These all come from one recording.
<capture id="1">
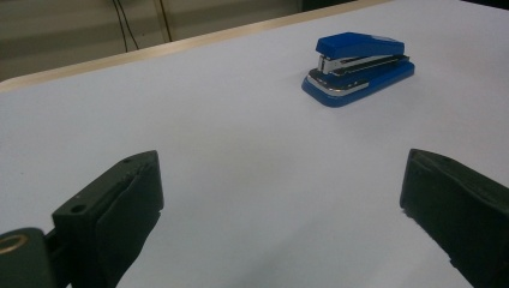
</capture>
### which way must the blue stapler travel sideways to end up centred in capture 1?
left

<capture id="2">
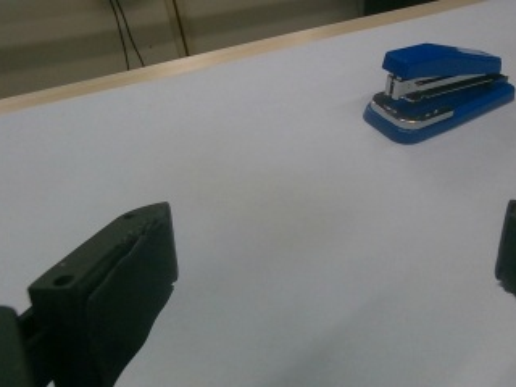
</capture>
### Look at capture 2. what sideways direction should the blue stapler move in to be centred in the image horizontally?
left

